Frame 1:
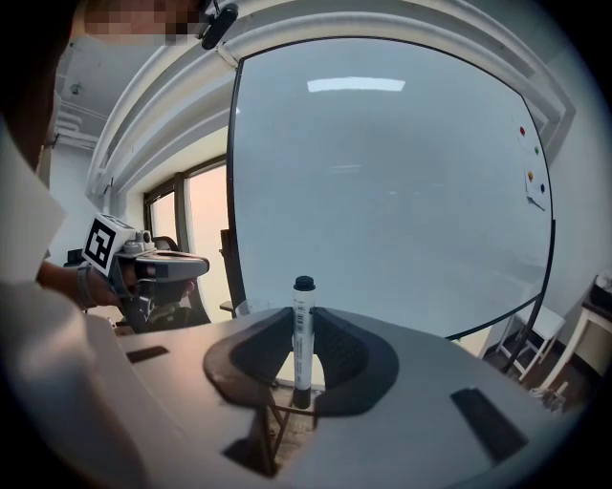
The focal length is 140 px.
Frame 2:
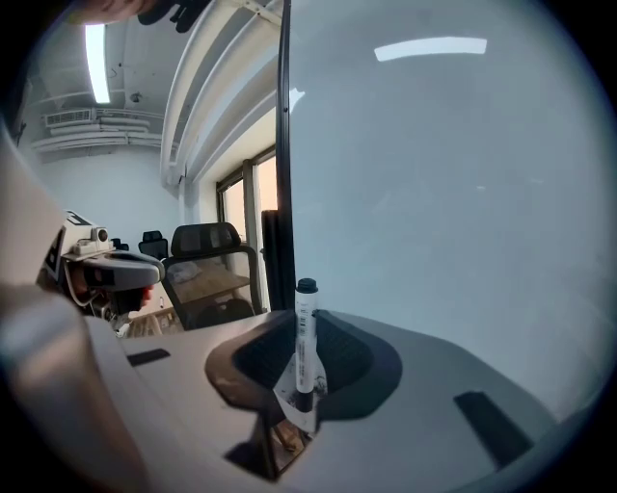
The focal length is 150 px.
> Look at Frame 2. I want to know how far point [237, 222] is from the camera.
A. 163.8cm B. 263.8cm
A.
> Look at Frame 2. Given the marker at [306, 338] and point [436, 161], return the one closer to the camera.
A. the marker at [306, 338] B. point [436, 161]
B.
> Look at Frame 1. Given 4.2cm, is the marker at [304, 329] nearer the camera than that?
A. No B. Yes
A.
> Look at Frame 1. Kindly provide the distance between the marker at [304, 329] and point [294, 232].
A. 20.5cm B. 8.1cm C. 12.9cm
A.
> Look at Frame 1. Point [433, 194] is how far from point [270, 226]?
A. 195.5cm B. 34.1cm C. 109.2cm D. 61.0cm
B.
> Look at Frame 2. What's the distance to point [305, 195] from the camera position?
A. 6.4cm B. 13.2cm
B.
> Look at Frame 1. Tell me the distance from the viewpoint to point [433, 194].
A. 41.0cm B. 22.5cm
B.
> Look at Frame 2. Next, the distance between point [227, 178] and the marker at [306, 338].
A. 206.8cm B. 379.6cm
A.
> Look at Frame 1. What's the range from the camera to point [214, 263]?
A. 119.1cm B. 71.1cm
A.
